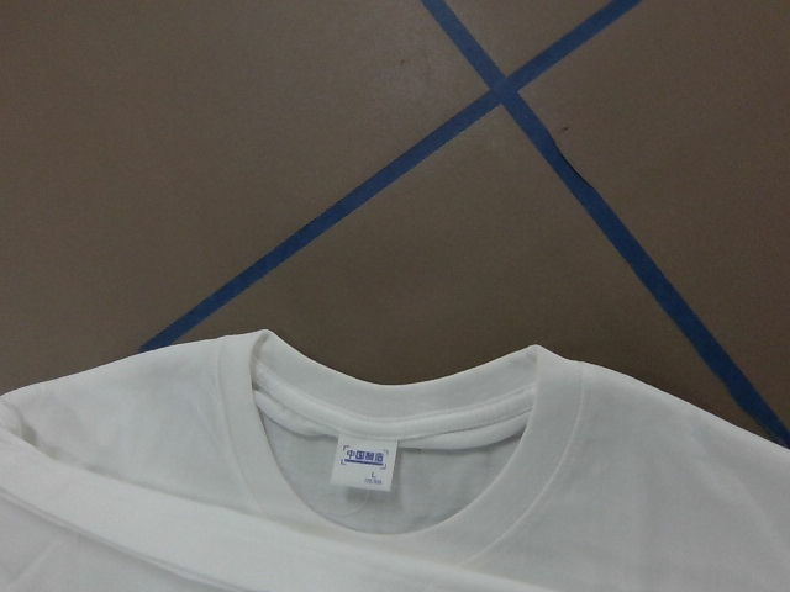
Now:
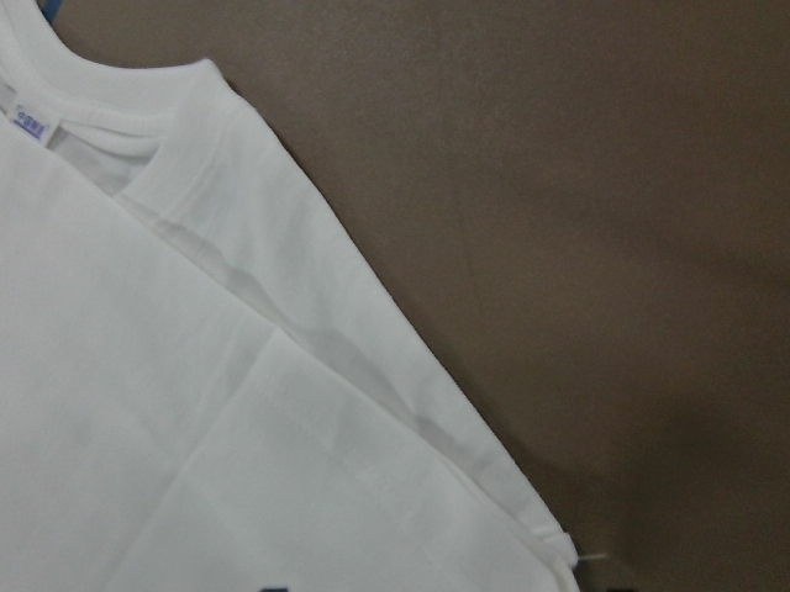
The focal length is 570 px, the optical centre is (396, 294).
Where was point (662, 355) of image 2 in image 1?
out of view
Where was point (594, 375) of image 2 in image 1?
out of view
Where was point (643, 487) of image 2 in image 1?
out of view
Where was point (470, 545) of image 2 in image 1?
out of view
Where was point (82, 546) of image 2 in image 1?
out of view
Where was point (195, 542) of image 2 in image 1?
out of view
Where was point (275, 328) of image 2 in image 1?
out of view
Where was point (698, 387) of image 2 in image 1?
out of view
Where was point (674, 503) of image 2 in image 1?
out of view
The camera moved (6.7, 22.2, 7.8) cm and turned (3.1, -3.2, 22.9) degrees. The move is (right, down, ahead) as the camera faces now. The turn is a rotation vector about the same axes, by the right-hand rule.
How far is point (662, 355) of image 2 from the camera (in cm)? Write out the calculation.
In image 1: out of view, so can't triangulate
Depth ~ 15.4 cm
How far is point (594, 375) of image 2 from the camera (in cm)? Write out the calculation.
In image 1: out of view, so can't triangulate
Depth ~ 16.0 cm
